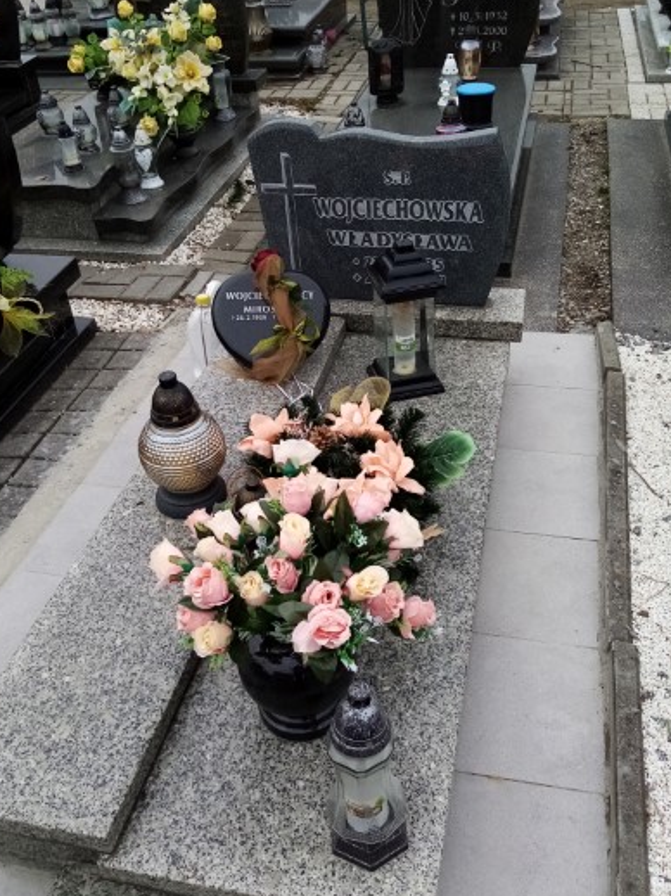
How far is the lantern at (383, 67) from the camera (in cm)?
351.1
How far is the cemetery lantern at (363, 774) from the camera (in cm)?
107.2
